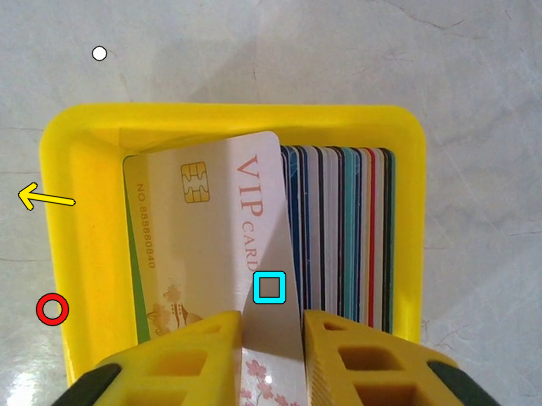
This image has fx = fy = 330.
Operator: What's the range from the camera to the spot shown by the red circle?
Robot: 111 millimetres
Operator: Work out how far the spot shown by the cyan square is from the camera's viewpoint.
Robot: 87 millimetres
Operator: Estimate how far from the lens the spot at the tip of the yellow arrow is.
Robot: 105 millimetres
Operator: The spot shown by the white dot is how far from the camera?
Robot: 106 millimetres
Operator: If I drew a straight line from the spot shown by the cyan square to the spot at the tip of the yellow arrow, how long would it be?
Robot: 85 millimetres
